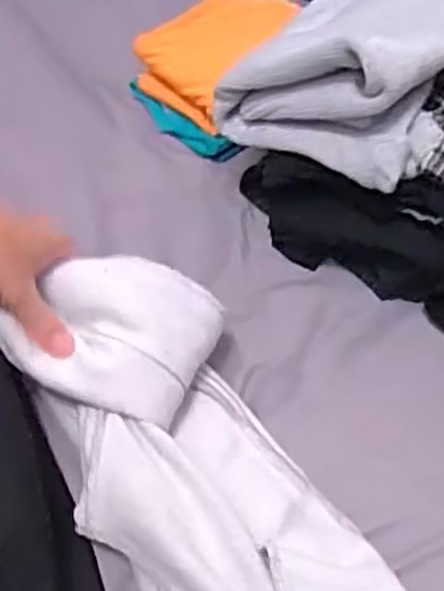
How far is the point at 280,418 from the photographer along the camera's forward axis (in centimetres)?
56.6

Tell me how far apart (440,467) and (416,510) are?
0.133 ft

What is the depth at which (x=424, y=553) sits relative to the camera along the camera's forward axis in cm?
50.2

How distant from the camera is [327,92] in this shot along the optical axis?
559mm

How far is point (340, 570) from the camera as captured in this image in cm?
44.5

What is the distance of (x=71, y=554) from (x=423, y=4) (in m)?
0.483

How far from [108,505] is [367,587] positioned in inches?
6.65

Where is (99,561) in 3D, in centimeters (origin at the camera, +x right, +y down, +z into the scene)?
(-8.1, 17.5, 47.6)

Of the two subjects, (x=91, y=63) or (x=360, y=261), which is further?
(x=91, y=63)

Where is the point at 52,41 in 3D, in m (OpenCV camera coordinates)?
(-0.237, -0.352, 1.094)

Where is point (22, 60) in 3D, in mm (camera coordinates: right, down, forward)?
(-290, -337, 1127)

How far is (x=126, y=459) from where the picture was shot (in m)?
0.480

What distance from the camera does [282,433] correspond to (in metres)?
0.559

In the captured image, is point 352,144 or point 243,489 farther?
point 352,144

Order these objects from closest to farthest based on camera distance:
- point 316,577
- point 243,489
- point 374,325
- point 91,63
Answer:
1. point 316,577
2. point 243,489
3. point 374,325
4. point 91,63

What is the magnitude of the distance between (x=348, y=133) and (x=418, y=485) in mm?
263

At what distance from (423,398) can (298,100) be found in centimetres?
24.4

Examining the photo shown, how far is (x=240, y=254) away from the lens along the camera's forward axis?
0.657 meters

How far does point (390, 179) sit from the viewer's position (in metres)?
0.555

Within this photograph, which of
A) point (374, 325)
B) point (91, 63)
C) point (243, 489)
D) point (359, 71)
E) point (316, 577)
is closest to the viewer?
point (316, 577)

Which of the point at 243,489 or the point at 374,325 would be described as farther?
the point at 374,325

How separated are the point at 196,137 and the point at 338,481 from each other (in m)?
0.369

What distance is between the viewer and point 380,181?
56.0 cm
